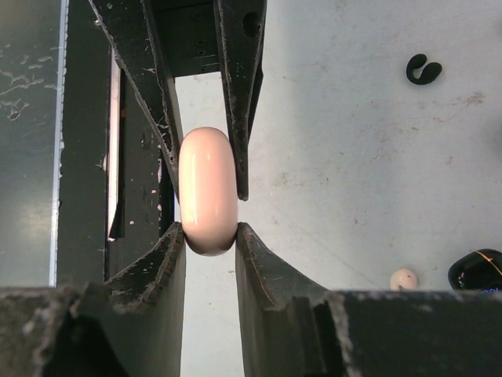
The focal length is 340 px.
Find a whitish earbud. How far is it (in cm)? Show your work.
Location: (404, 279)
Edges: (391, 279), (416, 279)
Apparent size = 416 - 391 = 25 px
Actual size ≈ 1.9 cm
Depth = focal length · actual size / apparent size = 340 · 1.9 / 25 = 25.8 cm
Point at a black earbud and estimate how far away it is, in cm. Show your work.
Location: (432, 70)
Edges: (408, 62), (434, 78)
Apparent size = √((434 - 408)² + (78 - 62)²) = 31 px
Actual size ≈ 2.5 cm
Depth = focal length · actual size / apparent size = 340 · 2.5 / 31 = 27.4 cm
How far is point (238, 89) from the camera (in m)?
0.14
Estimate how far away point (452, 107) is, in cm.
28.1
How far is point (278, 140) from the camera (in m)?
0.32
